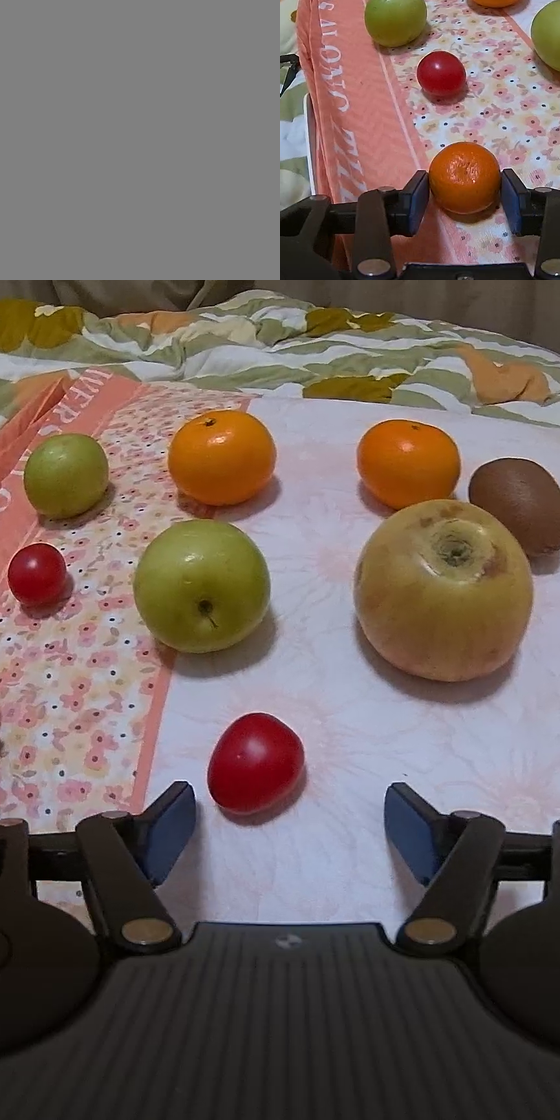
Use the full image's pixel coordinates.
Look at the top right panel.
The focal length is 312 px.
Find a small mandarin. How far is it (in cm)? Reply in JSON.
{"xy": [465, 177], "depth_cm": 14.0}
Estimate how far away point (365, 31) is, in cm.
27.1
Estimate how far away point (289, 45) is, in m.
0.582
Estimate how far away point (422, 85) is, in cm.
20.3
